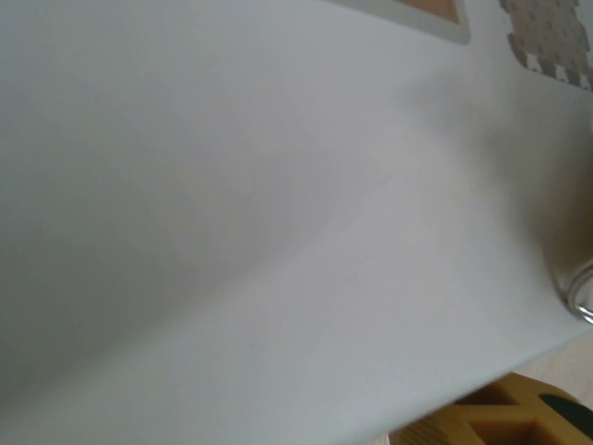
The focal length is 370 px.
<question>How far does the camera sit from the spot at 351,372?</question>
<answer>4.7 centimetres</answer>
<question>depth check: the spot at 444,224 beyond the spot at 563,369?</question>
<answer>nope</answer>
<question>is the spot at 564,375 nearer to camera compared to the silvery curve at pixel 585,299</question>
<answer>nope</answer>
